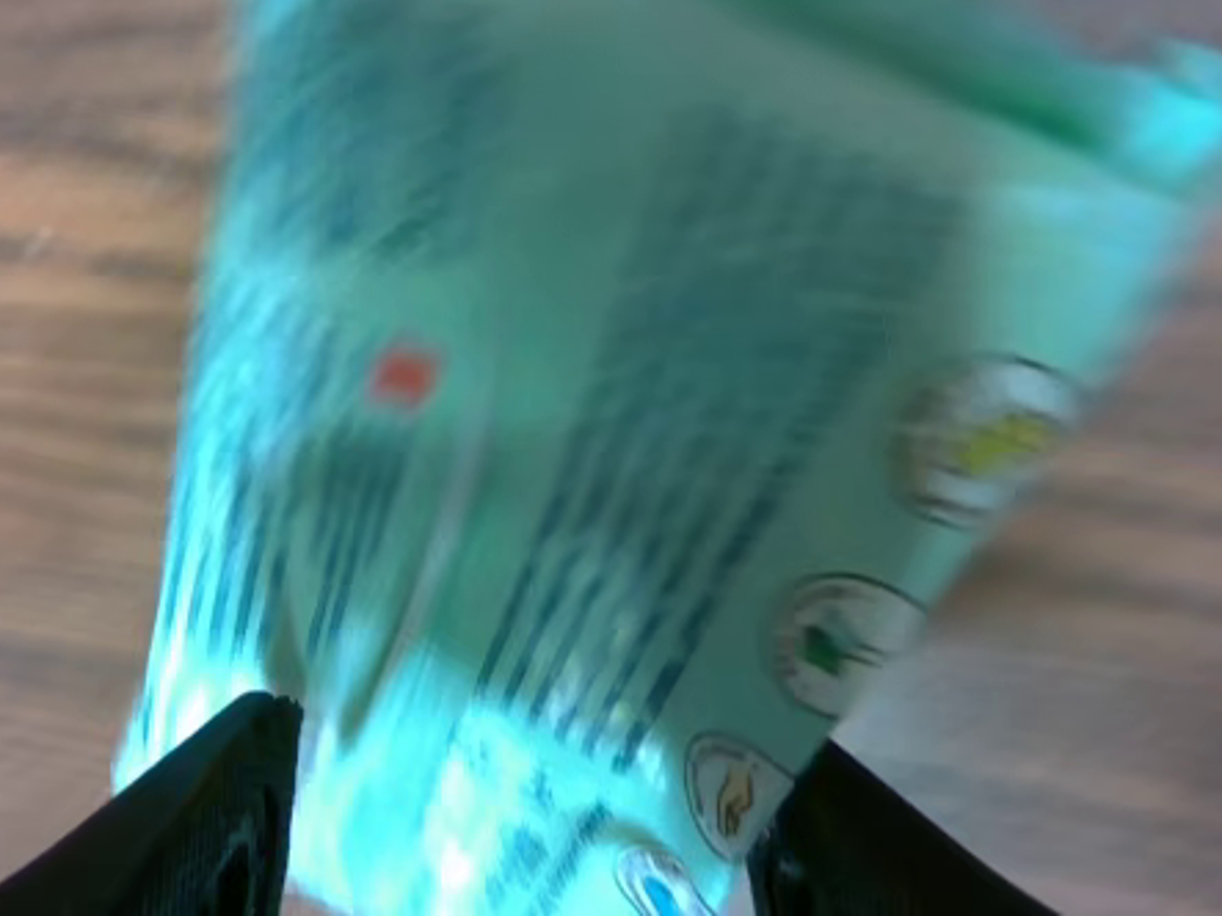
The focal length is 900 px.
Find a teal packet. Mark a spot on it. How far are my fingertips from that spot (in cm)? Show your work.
Where the fingertips would meet: pixel (520, 744), depth ≈ 9.5 cm
Teal packet: pixel (704, 235), depth ≈ 8.8 cm
Forward = object depth - fingertip depth = 8.8 - 9.5 = -0.7 cm
Right of the fingertips ≈ 1.8 cm
Down from the fingertips ≈ -5.3 cm
Straight-line distance = √(forward² + right² + down²) = √((-0.7)² + 1.8² + (-5.3)²) = 5.6 cm
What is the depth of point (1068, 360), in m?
0.087
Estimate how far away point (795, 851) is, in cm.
7.5
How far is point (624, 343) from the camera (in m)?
0.094
